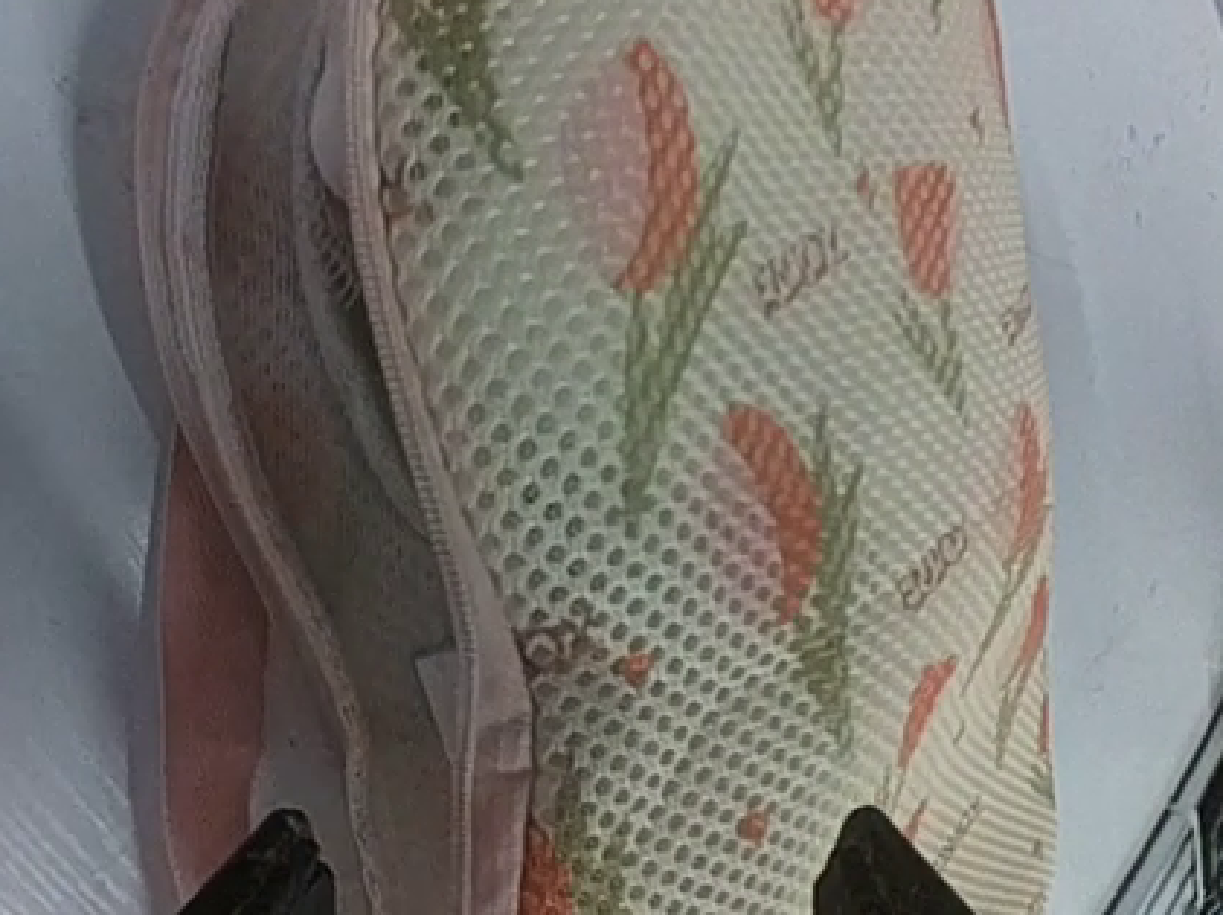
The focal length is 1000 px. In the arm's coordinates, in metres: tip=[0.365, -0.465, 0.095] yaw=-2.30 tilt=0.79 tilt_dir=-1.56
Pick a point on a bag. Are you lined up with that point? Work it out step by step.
Bag: pixel (759, 341)
Spot straight below the gripper: (488, 811)
Offset right in the image ≈ 0.039 m
Offset up in the image ≈ 0.056 m
Image right, in the arm's axes = (cos(yaw), sin(yaw)) = (cos(-2.30), sin(-2.30)) = (-0.666, -0.746)
Image up, in the arm's axes = (-sin(yaw), cos(yaw)) = (0.746, -0.666)
Move = offset right * image right + offset up * image up = 0.039 * (-0.666, -0.746) + 0.056 * (0.746, -0.666) = (0.016, -0.066) m
Target = tip + move = (0.365, -0.465) + (0.016, -0.066) = (0.381, -0.531) m
Distance to move = sqrt(0.016^2 + (-0.066)^2) = 0.068 m
Lined up (within 0.02 m)? 0.068 >= 0.02, so no
